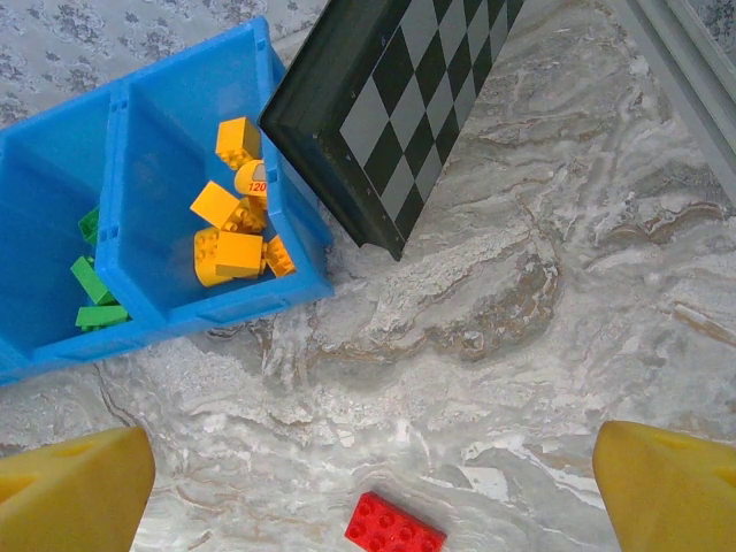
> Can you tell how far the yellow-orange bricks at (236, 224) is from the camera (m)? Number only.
0.408
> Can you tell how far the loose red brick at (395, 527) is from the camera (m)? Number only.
0.307
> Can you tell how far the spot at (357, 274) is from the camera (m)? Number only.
0.402
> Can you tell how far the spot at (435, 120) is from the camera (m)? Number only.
0.362
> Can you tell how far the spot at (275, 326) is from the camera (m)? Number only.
0.410
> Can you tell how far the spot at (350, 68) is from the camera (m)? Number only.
0.248
